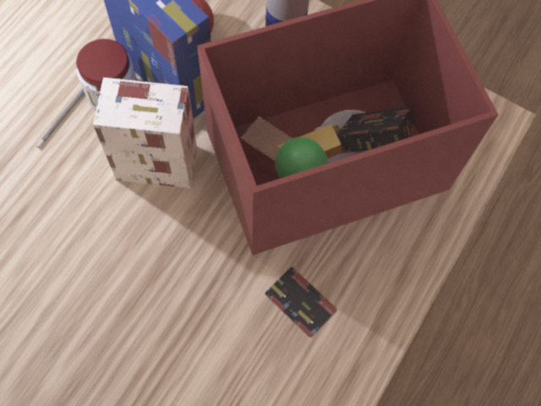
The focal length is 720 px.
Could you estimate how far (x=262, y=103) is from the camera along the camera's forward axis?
3.356 feet

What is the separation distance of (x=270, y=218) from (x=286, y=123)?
0.752 feet

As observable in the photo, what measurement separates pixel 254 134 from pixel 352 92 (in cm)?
18.6

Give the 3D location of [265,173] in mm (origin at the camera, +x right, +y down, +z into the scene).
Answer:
(-8, -42, 1032)

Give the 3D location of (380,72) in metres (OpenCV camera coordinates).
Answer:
(0.163, -0.193, 1.062)

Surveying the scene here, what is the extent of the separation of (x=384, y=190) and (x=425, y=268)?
0.444 ft

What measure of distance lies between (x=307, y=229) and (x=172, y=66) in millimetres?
279

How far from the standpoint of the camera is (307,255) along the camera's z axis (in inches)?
38.99

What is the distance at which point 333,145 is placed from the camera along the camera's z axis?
3.130 ft

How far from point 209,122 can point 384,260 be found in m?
0.307

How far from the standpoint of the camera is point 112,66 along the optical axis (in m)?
0.982

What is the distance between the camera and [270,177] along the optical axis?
103.0 cm

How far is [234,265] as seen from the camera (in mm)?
983

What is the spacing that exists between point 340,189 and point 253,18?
1.300 feet

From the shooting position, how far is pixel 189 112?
93.6 centimetres

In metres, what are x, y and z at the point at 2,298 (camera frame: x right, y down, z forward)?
(-0.355, 0.126, 0.957)

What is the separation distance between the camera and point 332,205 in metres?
0.918

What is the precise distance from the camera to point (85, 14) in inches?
44.45
